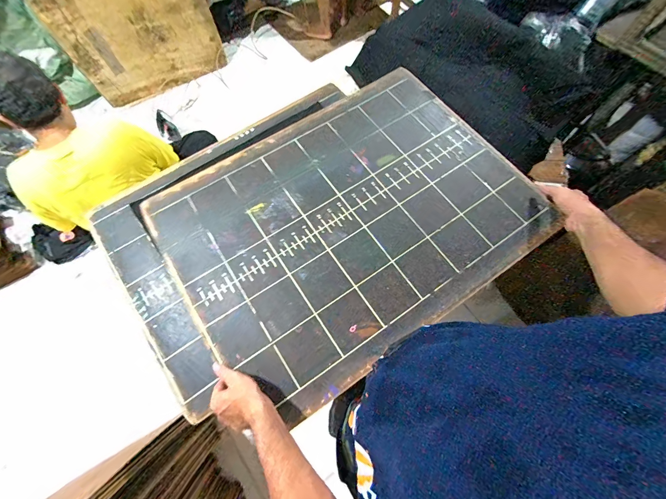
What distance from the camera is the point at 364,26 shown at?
2.266 meters

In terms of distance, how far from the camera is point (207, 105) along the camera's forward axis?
185.0 cm

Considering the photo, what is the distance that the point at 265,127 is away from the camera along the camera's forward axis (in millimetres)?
860

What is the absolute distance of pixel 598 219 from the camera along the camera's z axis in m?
0.518

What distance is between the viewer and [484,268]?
2.036 feet

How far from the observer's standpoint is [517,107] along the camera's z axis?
58.09 inches

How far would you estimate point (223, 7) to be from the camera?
1.954 meters

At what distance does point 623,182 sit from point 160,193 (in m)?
1.561

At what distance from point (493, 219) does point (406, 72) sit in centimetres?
47.9

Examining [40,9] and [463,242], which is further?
[40,9]

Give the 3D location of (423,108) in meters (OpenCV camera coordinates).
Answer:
(0.238, -0.369, 0.766)

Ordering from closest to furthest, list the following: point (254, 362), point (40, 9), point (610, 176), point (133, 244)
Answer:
point (254, 362)
point (133, 244)
point (610, 176)
point (40, 9)

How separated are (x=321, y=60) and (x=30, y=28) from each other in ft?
5.459

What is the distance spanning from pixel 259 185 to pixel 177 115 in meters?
1.467

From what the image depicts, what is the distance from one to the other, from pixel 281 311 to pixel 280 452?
24.4cm

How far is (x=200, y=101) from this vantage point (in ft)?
5.994

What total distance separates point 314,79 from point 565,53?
1.589 m

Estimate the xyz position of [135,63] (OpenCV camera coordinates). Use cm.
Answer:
(-118.3, -111.6, 174.9)

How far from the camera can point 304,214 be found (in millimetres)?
670

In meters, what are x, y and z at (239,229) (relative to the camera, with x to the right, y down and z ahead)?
(-0.210, -0.044, 0.658)

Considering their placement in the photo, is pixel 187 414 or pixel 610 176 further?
pixel 610 176

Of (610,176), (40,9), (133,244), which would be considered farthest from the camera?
(40,9)

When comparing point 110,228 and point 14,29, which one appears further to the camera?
point 14,29
